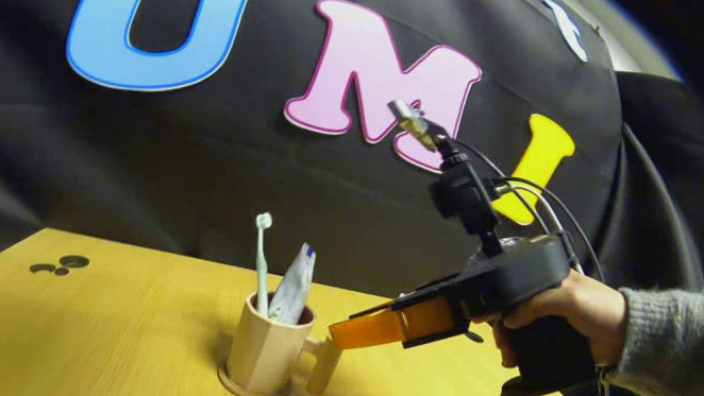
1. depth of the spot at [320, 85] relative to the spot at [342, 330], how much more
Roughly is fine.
10 in
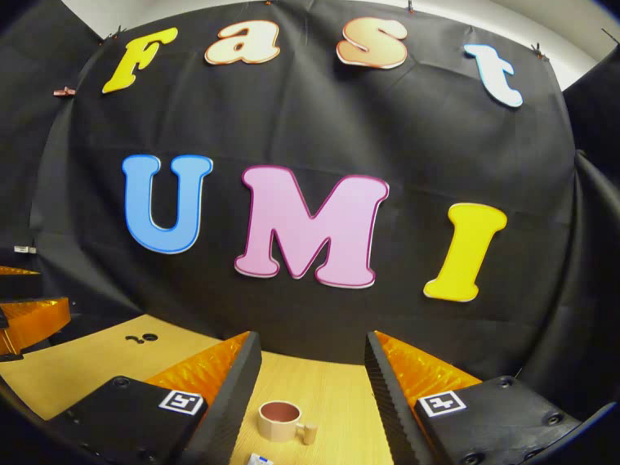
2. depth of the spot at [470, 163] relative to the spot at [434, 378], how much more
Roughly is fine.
20 in
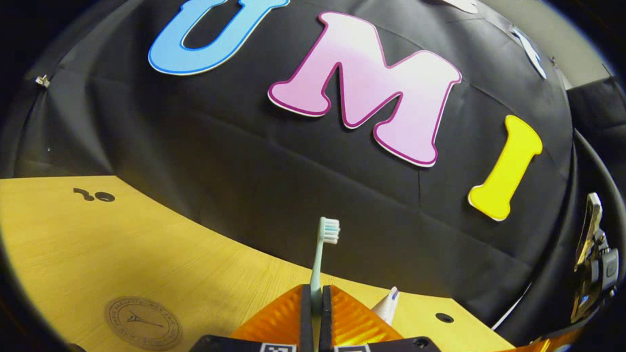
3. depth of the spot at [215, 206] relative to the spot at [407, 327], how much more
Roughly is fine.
6 in
